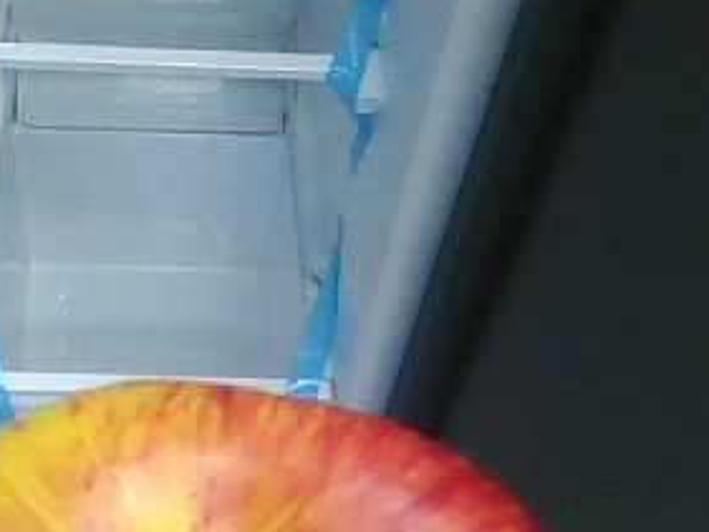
Question: From the camera, how far is the surface at (x=152, y=202)?
a) 129.4 cm b) 204.1 cm c) 52.0 cm d) 82.0 cm
Answer: a) 129.4 cm

Question: From the camera, how far is the surface at (x=357, y=505)?
a) 4.7 cm b) 9.5 cm c) 38.9 cm d) 19.3 cm
Answer: b) 9.5 cm

Question: From the camera, how far is the surface at (x=586, y=422)?
a) 45.5 cm b) 85.0 cm
Answer: b) 85.0 cm

Question: From the camera, how far is the surface at (x=521, y=417)?
a) 22.3 cm b) 43.3 cm c) 84.2 cm d) 11.4 cm
Answer: c) 84.2 cm

Question: From the camera, how far is the surface at (x=258, y=230)?
a) 83.8 cm b) 132.9 cm
Answer: b) 132.9 cm

